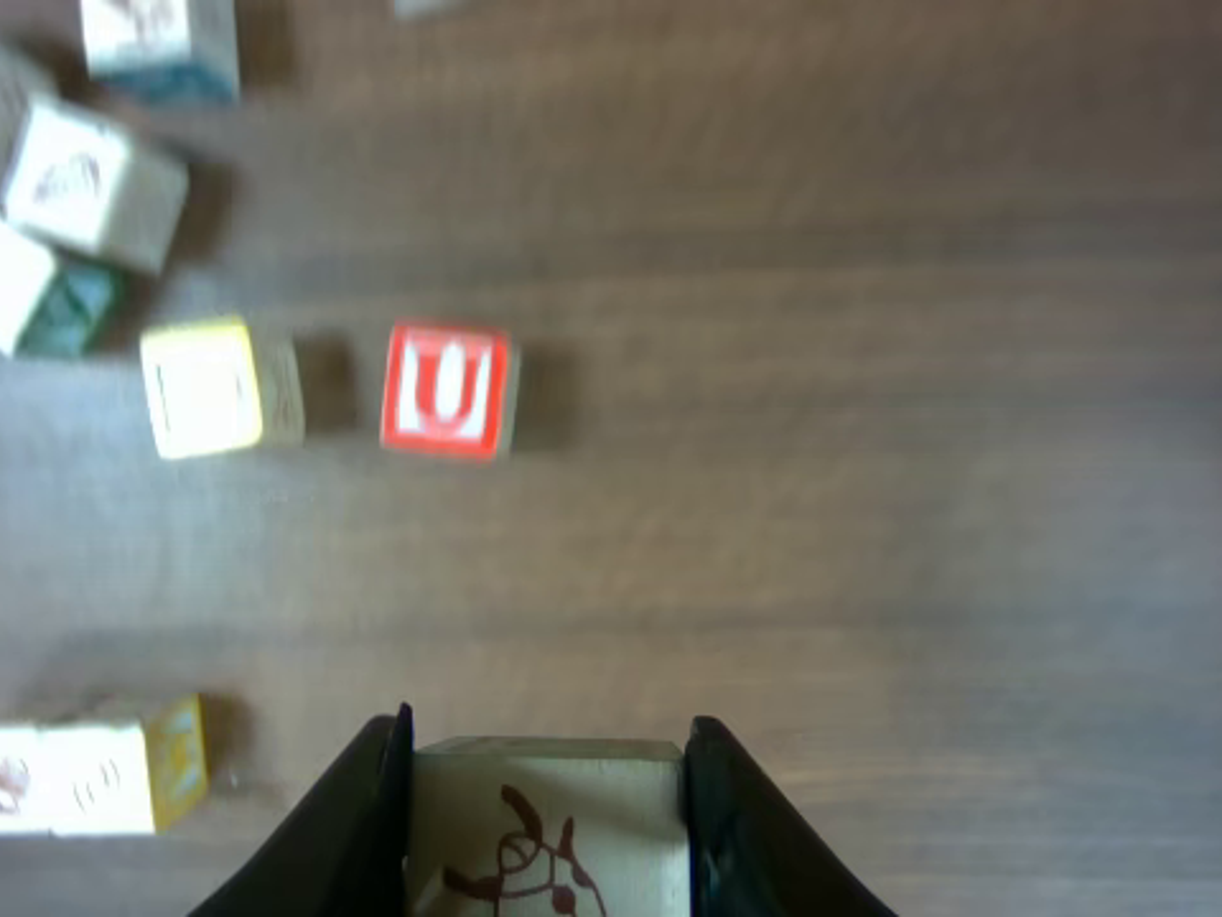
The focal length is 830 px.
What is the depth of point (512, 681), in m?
0.24
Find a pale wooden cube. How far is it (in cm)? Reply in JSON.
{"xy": [538, 841], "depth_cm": 8.2}
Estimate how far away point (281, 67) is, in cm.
23.8
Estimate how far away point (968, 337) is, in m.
0.23
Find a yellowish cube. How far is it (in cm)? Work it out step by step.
Pixel: (220, 390)
Edges: (147, 395), (298, 374)
Apparent size = sqrt((298 - 147)^2 + (395 - 374)^2) = 152 px
True size: about 3.9 cm
Depth = focal length * true size / apparent size = 830 * 3.9 / 152 = 21.3 cm
